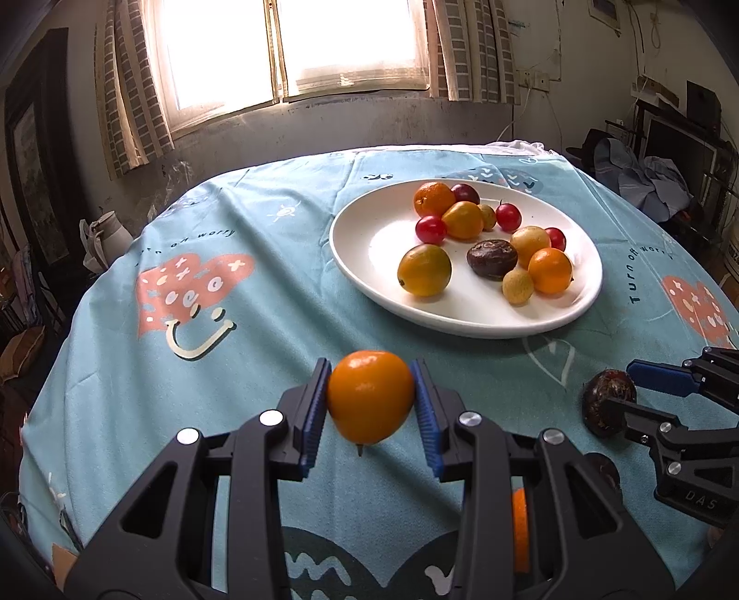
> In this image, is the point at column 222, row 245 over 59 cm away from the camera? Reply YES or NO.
NO
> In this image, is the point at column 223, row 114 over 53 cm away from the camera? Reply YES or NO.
YES
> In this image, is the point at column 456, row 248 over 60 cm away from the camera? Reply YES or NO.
NO
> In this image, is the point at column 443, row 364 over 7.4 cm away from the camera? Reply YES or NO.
YES
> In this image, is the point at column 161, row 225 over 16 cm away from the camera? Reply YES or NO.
YES
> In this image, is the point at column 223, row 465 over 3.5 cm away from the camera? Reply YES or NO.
YES
